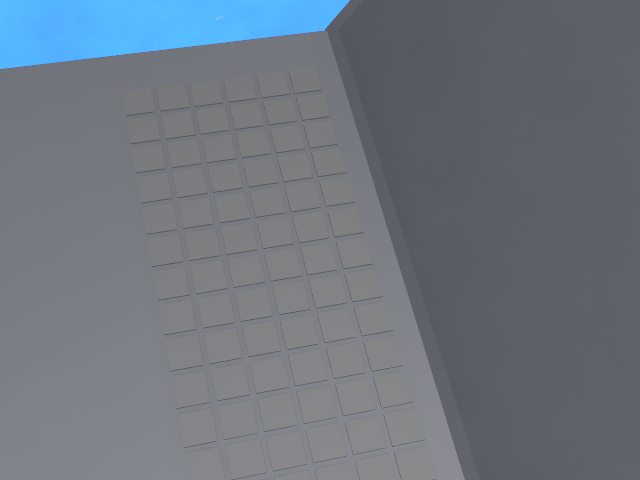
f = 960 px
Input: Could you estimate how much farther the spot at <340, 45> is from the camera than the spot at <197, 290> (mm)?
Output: 80 mm
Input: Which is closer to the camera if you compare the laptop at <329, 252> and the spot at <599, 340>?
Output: the spot at <599, 340>
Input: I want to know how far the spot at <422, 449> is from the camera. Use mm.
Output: 449 mm
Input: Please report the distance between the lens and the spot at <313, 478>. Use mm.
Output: 438 mm
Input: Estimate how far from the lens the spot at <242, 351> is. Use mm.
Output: 465 mm
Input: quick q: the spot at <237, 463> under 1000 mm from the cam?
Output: yep
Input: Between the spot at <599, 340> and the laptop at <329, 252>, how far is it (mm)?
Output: 154 mm
